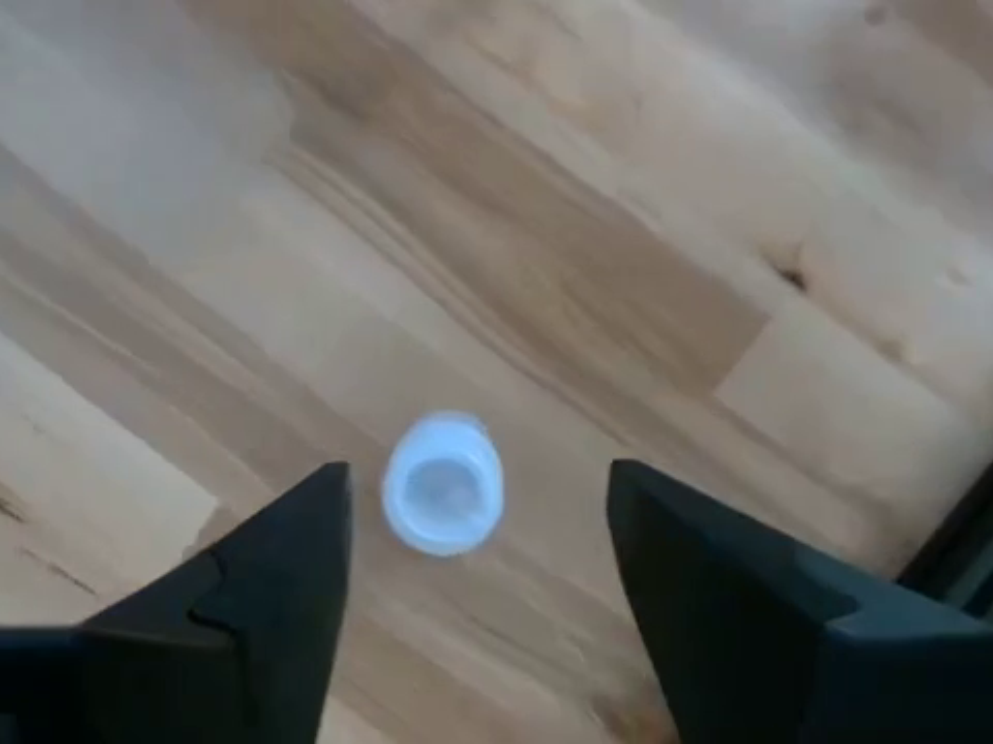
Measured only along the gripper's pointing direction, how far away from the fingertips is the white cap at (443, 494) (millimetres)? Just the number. 106
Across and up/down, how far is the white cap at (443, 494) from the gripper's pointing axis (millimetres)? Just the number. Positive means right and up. (-6, -65)
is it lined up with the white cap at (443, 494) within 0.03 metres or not No
